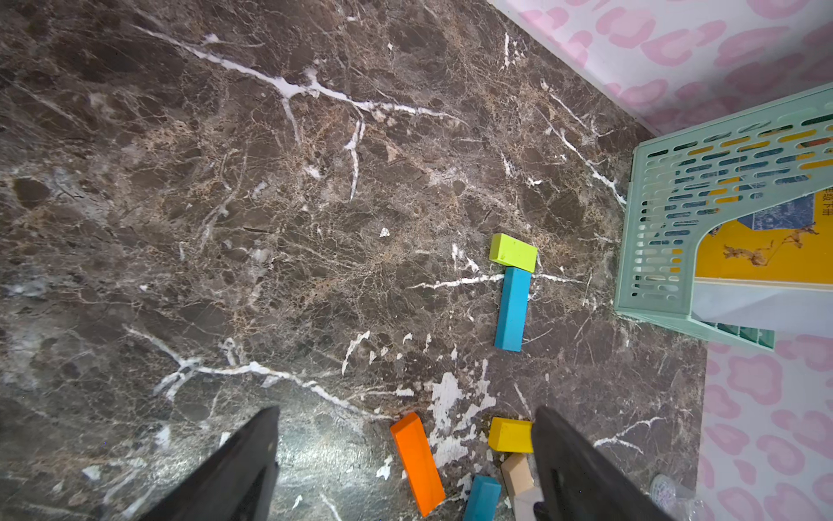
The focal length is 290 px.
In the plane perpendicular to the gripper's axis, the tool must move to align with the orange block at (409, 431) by 0.002 m to the right and 0.179 m down.
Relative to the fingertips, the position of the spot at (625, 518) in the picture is lower.
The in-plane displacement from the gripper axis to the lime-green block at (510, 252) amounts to 0.120 m to the right and 0.057 m down.
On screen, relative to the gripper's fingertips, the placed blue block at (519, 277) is higher.
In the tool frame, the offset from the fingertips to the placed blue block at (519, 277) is 0.133 m to the right, 0.084 m down and 0.237 m forward.
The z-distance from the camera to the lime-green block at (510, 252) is 0.339 m.
